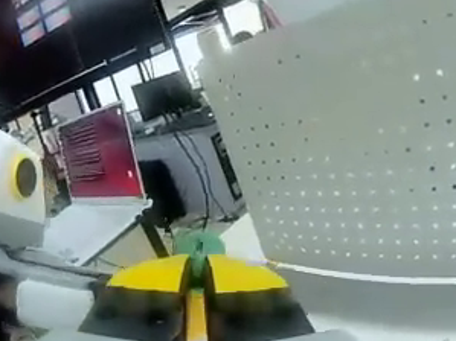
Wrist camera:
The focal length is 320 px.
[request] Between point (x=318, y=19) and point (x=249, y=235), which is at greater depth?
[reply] I think point (x=249, y=235).
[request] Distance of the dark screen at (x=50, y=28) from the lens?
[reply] The camera is 0.589 metres from the dark screen at (x=50, y=28).
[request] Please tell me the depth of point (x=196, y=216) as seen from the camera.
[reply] About 2.830 metres.
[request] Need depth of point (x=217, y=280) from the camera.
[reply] That's 0.093 metres.
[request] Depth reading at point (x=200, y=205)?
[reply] Its depth is about 2.753 metres.
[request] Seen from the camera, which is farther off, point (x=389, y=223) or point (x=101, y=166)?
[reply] Farther: point (x=101, y=166)
